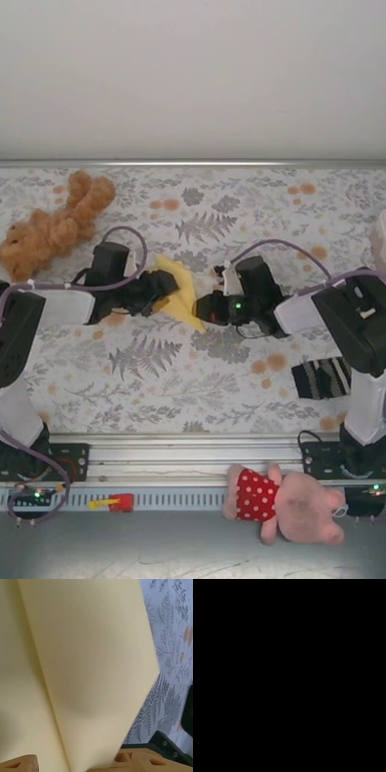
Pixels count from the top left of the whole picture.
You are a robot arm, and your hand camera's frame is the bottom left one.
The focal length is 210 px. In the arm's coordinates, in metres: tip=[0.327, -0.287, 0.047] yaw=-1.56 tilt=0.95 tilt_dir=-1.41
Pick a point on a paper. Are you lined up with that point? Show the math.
Paper: at (18, 662)
Spot straight below the gripper: (29, 737)
Offset right in the image ≈ -0.002 m
Offset up in the image ≈ 0.042 m
Image right, in the arm's axes = (cos(yaw), sin(yaw)) = (cos(-1.56), sin(-1.56)) = (0.011, -1.000)
Image up, in the arm's axes = (-sin(yaw), cos(yaw)) = (1.000, 0.011)
Move = offset right · image right + offset up · image up = -0.002 · (0.011, -1.000) + 0.042 · (1.000, 0.011) = (0.042, 0.002) m
Goal = tip + move = (0.327, -0.287) + (0.042, 0.002) = (0.369, -0.285) m
Length of the move = √(0.042² + 0.002²) = 0.042 m
Lined up (within 0.02 m)? 0.042 ≥ 0.02, so no
